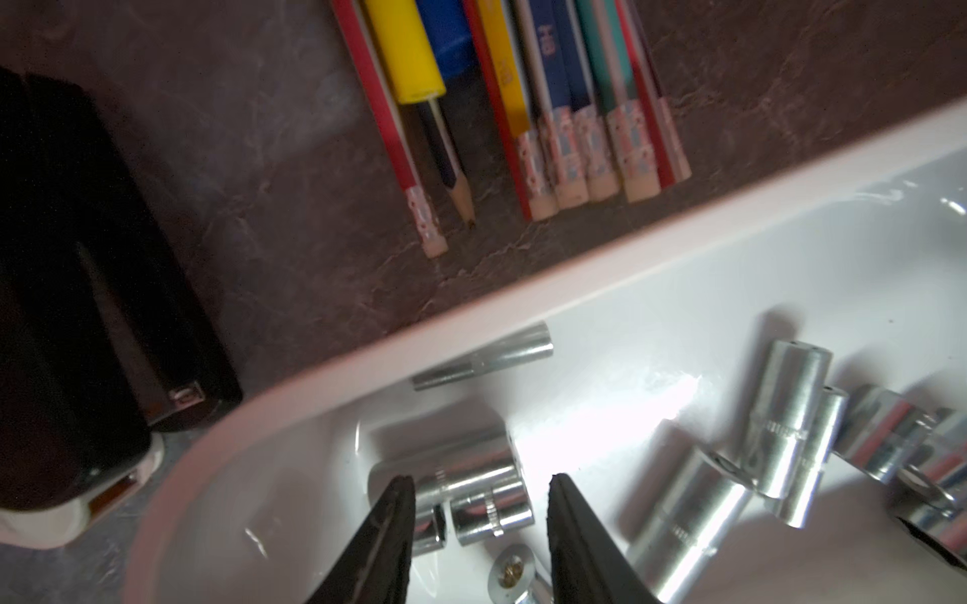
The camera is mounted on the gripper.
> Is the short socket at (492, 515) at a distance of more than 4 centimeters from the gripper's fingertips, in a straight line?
no
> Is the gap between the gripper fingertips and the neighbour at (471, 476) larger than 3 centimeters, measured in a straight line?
no
